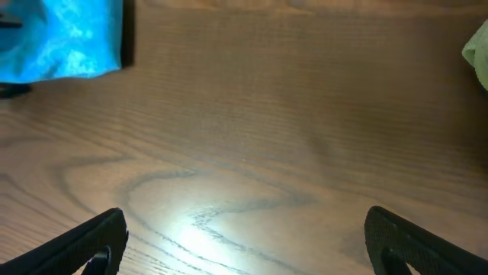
Measured against the claw, the green cloth at column 475, row 50 lies right.
In the wrist view, the vertical jog that puts the tool tip in line with the sky-blue cloth at column 63, row 45 is 5 cm up.
Along the tool axis, the sky-blue cloth at column 63, row 45 sits beyond the tool tip by 22 cm.
From the hand's current position, the sky-blue cloth at column 63, row 45 is to the left.
